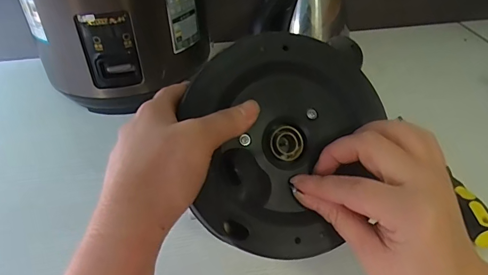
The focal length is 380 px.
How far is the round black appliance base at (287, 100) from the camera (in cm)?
25.8
